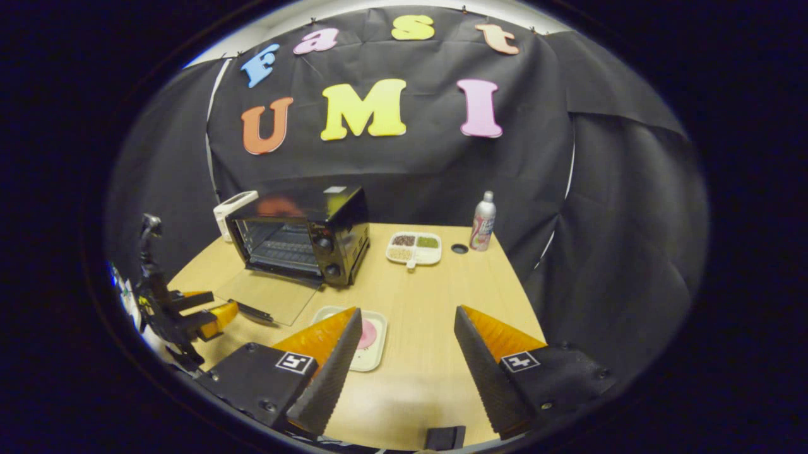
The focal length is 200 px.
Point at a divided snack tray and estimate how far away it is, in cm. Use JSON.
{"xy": [413, 246], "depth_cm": 60.3}
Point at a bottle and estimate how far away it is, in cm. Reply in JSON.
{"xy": [487, 210], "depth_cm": 52.9}
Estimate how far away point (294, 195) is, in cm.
52.0
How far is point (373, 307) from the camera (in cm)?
39.7
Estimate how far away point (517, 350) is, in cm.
7.5
